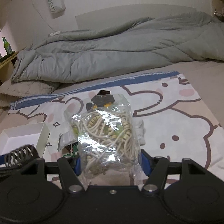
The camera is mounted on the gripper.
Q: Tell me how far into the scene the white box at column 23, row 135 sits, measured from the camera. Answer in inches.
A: Maybe 17.9 in.
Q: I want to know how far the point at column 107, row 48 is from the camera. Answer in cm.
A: Depth: 66.4 cm.
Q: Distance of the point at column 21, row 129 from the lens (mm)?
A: The camera is 440 mm from the point at column 21, row 129.
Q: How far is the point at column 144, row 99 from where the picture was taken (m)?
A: It's roughly 0.455 m from the lens.
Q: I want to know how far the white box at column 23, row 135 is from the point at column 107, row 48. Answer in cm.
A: Around 61.3 cm.
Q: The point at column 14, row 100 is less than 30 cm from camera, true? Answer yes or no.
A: no
